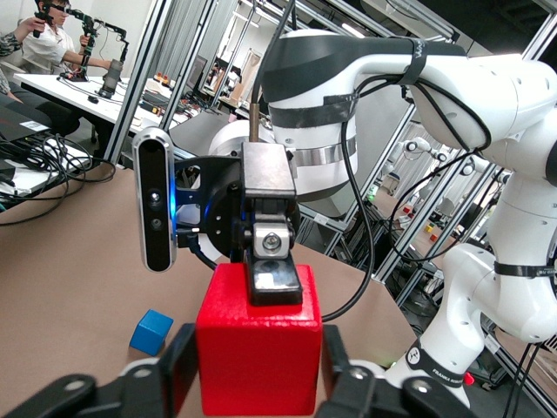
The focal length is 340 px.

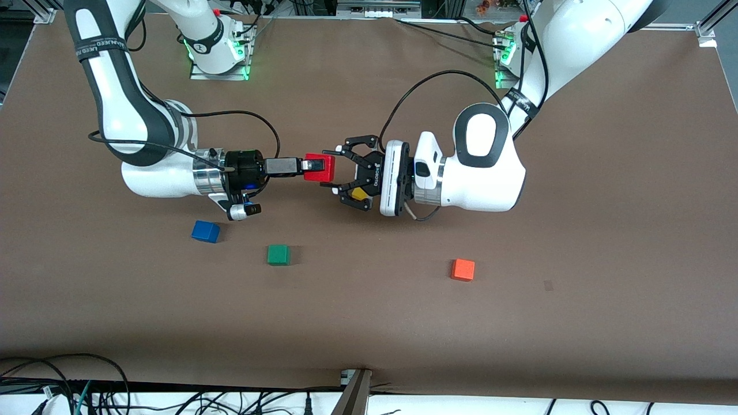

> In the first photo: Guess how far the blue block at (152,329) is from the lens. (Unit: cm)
57.8 cm
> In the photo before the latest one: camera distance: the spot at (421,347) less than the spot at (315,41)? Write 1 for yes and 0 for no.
0
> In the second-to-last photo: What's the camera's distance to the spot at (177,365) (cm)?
12.7 cm
